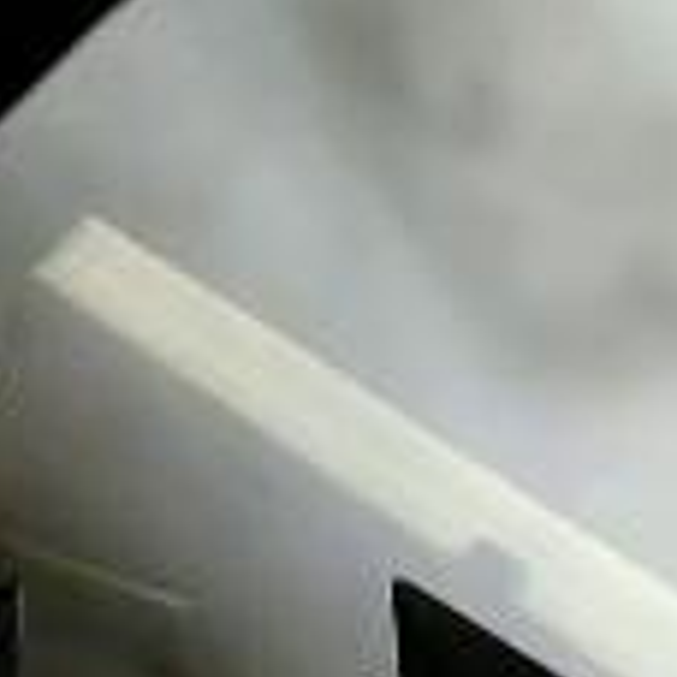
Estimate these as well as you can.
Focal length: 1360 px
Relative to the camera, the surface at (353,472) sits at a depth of 29 cm.
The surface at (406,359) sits 29 cm from the camera.
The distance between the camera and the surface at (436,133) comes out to 28 cm.
